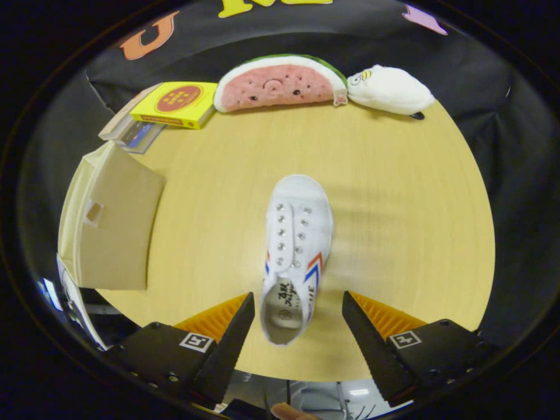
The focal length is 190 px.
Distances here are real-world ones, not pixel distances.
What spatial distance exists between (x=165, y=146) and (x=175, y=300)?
413mm

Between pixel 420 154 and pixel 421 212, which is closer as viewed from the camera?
pixel 421 212

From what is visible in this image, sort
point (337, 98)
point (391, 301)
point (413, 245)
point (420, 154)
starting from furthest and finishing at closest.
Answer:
point (337, 98) > point (420, 154) > point (413, 245) > point (391, 301)

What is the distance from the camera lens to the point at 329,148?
1.006ft

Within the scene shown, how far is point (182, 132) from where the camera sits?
40.4cm

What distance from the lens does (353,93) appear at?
0.30 metres

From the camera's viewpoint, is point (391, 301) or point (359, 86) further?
point (359, 86)

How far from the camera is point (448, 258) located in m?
0.19

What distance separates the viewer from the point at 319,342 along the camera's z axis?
18.5 centimetres

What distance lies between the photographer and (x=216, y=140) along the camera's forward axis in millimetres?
365

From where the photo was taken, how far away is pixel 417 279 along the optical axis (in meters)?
0.19

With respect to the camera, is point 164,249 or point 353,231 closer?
point 353,231

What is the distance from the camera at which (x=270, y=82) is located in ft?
0.95

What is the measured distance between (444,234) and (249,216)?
0.31m

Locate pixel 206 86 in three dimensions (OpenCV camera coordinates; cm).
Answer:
(-22.5, -39.9, 38.6)

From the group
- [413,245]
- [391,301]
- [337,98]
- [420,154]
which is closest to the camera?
[391,301]

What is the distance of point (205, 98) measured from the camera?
0.38 m

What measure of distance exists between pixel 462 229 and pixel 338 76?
0.41 m

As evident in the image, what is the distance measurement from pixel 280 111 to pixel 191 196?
0.28 meters

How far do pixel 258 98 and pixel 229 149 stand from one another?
141 millimetres

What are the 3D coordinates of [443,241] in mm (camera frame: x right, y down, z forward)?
(251, 55, 205)

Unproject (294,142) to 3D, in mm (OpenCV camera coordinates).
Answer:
(25, -142, 325)

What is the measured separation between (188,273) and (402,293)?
321mm
